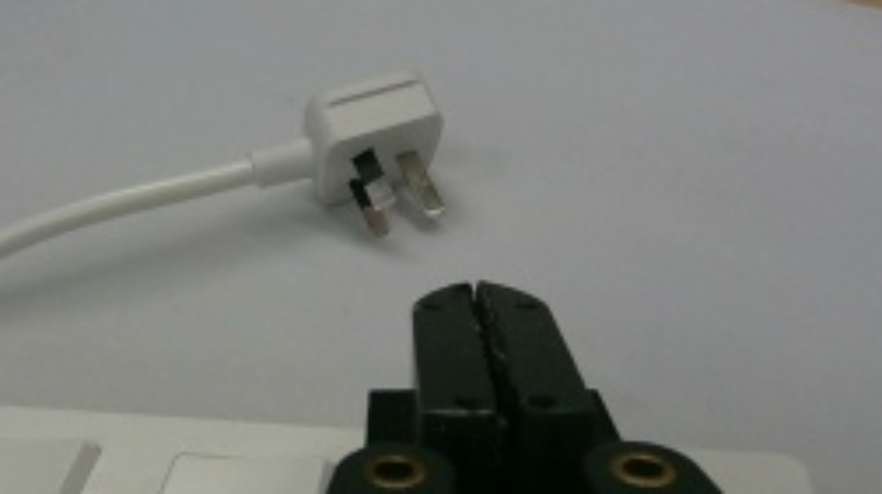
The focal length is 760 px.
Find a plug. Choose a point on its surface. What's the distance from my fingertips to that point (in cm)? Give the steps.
Where the fingertips would meet: at (468, 341), depth: about 11.2 cm
Plug: at (365, 148), depth: about 20.5 cm
Ahead = object depth - fingertip depth = 20.5 - 11.2 = 9.3 cm
Right of the fingertips: about -2.0 cm
Down from the fingertips: about -4.6 cm
Total distance = sqrt(ahead^2 + right^2 + down^2) = sqrt(9.3^2 + (-2.0)^2 + (-4.6)^2) = 10.6 cm
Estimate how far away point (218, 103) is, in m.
0.278
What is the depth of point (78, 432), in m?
0.140
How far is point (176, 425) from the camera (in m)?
0.139
